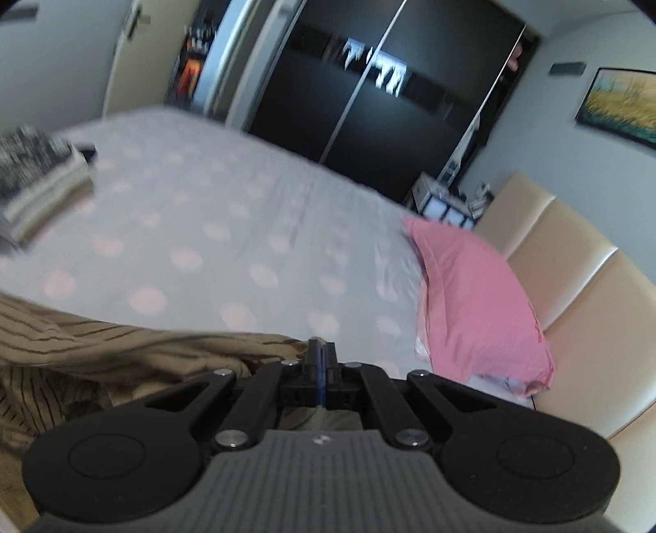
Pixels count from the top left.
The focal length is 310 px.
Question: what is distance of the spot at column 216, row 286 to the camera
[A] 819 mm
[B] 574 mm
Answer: B

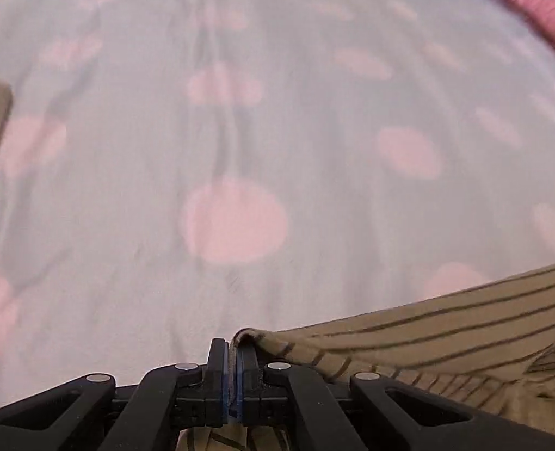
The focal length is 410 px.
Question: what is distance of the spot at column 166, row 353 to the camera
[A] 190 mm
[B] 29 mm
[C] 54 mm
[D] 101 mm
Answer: A

